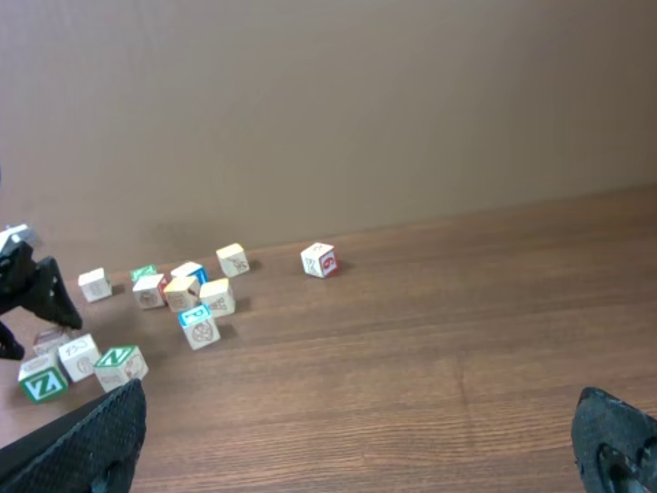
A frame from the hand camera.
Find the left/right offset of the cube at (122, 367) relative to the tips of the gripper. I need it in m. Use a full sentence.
The lateral shift required before the jaws line up with the cube at (122, 367) is 0.214 m left.
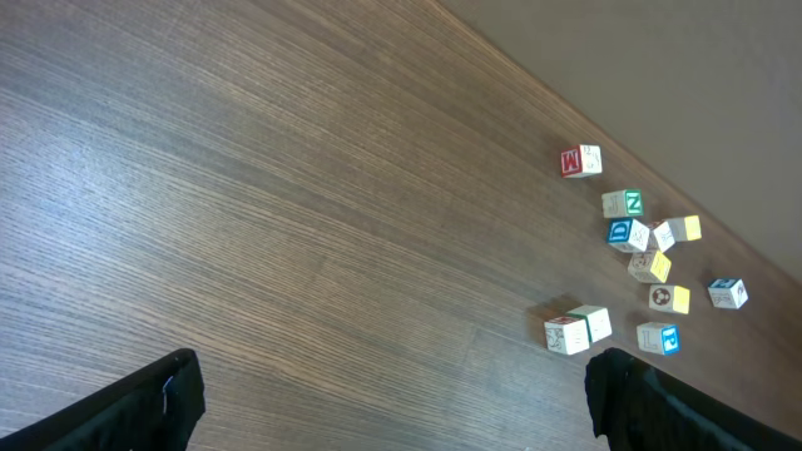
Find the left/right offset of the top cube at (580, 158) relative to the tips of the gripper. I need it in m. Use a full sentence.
The lateral shift required before the jaws line up with the top cube at (580, 158) is 0.192 m right.
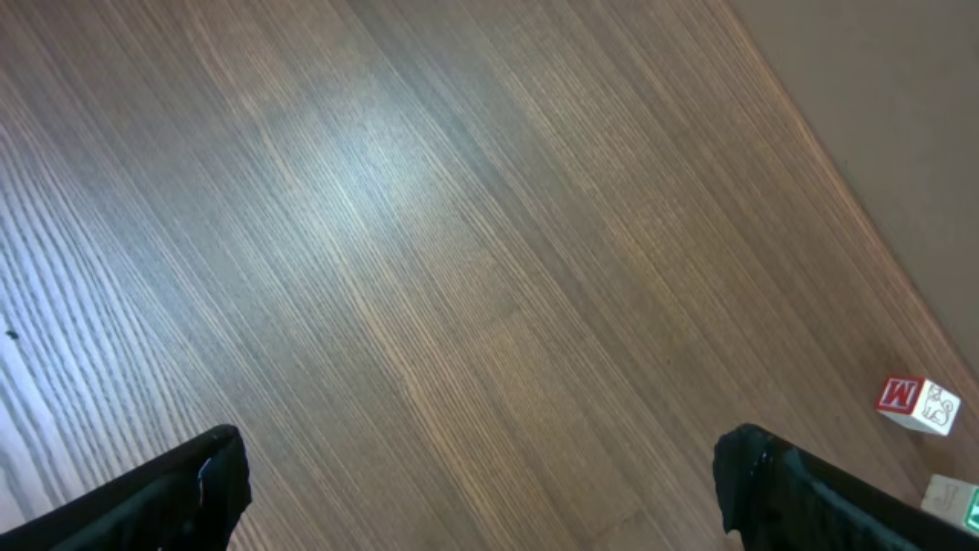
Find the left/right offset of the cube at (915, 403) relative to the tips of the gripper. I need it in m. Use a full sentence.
The lateral shift required before the jaws line up with the cube at (915, 403) is 0.300 m right.
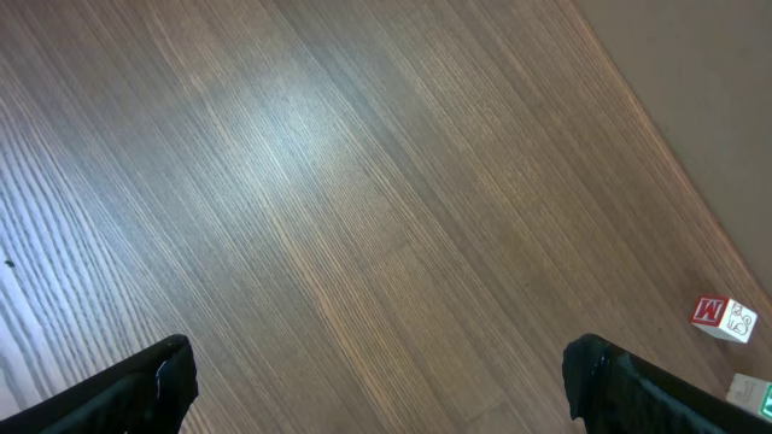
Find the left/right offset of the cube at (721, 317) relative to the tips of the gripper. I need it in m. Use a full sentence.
The lateral shift required before the jaws line up with the cube at (721, 317) is 0.300 m right.
